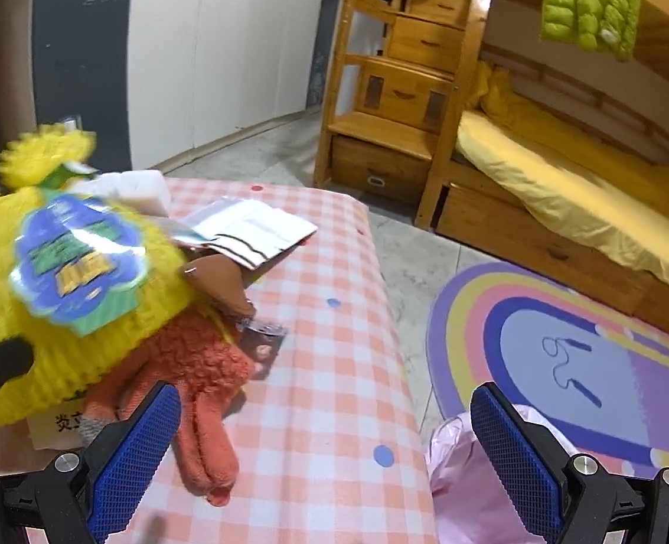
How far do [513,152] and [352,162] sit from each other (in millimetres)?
635

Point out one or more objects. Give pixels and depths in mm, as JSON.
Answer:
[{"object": "bench", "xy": [320, 416], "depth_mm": 206}, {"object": "glove", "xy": [196, 392], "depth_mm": 179}, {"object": "bag", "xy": [491, 522], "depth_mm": 389}]

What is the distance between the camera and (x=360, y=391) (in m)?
0.23

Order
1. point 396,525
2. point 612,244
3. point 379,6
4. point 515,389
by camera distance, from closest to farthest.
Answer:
point 396,525
point 515,389
point 612,244
point 379,6

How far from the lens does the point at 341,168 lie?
146.9 cm

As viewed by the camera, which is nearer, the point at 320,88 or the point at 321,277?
the point at 321,277

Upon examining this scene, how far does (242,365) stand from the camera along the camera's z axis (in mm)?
189

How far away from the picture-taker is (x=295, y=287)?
0.30 meters

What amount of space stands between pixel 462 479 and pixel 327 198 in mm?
435

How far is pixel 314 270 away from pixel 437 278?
843 millimetres

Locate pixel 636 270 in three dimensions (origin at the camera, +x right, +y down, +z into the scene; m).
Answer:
(1.128, -0.020, 1.014)

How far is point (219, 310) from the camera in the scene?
0.19 metres

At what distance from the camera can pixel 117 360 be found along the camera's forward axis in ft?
0.46

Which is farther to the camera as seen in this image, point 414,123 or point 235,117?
point 235,117

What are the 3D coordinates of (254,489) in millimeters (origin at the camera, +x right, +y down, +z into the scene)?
(-41, 112, 162)

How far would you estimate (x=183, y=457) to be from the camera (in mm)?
154

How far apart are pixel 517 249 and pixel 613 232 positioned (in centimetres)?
38.2

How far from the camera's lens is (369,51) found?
2298mm
